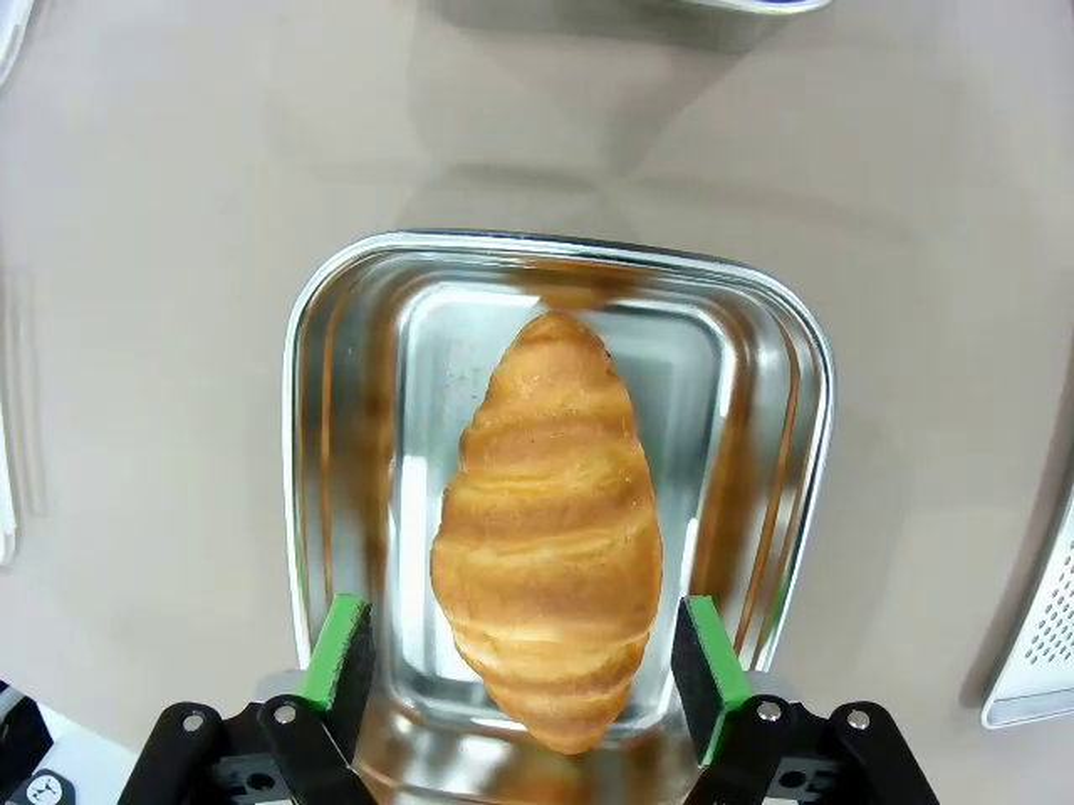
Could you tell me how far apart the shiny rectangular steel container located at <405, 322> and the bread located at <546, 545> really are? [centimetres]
7.9 cm
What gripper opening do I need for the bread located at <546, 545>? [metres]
0.061 m
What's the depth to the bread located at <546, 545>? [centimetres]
15.0 cm
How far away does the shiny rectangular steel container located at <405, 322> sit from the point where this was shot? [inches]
7.0 in
